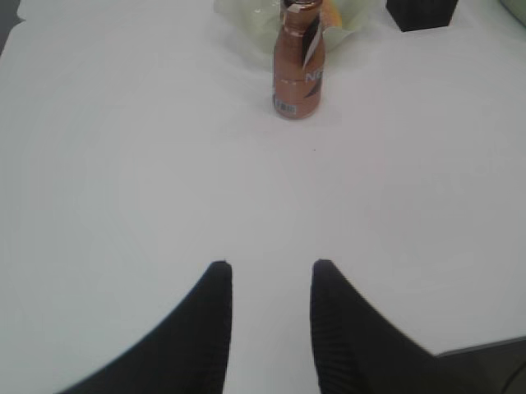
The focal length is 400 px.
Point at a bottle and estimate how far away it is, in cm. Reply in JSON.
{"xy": [300, 48], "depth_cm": 41.9}
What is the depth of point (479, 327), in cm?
34.4
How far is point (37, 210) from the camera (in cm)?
42.9
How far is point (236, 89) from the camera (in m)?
0.53
